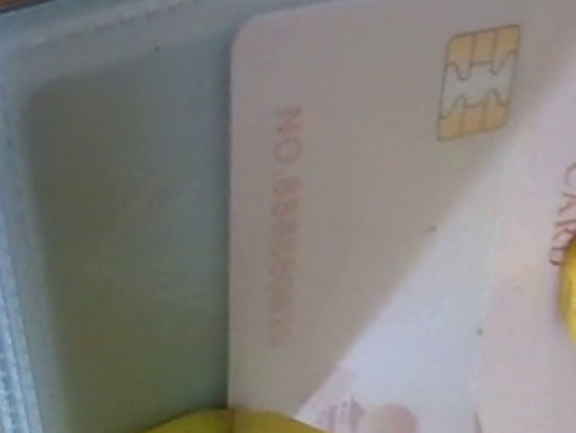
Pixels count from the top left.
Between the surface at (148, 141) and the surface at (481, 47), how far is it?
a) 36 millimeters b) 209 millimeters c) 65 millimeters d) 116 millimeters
a
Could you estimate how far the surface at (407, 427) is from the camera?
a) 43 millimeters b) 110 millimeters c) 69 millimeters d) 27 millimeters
b
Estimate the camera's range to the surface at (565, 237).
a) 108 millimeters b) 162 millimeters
a
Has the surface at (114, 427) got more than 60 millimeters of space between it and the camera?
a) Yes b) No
a
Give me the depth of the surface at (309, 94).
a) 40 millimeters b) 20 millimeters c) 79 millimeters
c
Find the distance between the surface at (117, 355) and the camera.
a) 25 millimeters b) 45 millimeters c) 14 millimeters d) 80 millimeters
d
